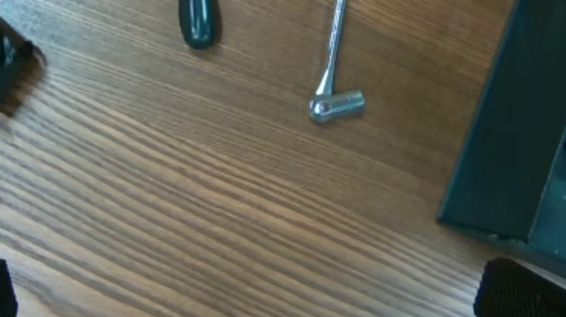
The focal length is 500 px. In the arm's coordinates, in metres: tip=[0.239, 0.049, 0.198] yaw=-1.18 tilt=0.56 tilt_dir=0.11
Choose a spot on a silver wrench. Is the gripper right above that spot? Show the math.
Silver wrench: pixel (332, 104)
Where the gripper would land: (187, 187)
Error right in the picture ≈ 0.087 m
Error up in the picture ≈ 0.052 m
Picture right, in the arm's axes = (cos(yaw), sin(yaw)) = (cos(-1.18), sin(-1.18)) = (0.381, -0.925)
Picture up, in the arm's axes = (-sin(yaw), cos(yaw)) = (0.925, 0.381)
Move = error right × picture right + error up × picture up = 0.087 × (0.381, -0.925) + 0.052 × (0.925, 0.381) = (0.081, -0.061) m
Goal = tip + move = (0.239, 0.049) + (0.081, -0.061) = (0.320, -0.012) m
Distance to move = √(0.081² + (-0.061)²) = 0.101 m
Lined up (within 0.02 m)? 0.101 ≥ 0.02, so no
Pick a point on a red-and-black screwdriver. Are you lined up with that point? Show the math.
Red-and-black screwdriver: pixel (198, 2)
Where the gripper would land: (187, 187)
Error right in the picture ≈ 0.003 m
Error up in the picture ≈ 0.110 m
Picture right, in the arm's axes = (cos(yaw), sin(yaw)) = (cos(-1.18), sin(-1.18)) = (0.381, -0.925)
Picture up, in the arm's axes = (-sin(yaw), cos(yaw)) = (0.925, 0.381)
Move = error right × picture right + error up × picture up = 0.003 × (0.381, -0.925) + 0.110 × (0.925, 0.381) = (0.103, 0.039) m
Goal = tip + move = (0.239, 0.049) + (0.103, 0.039) = (0.342, 0.088) m
Distance to move = √(0.103² + 0.039²) = 0.110 m
Lined up (within 0.02 m)? 0.110 ≥ 0.02, so no
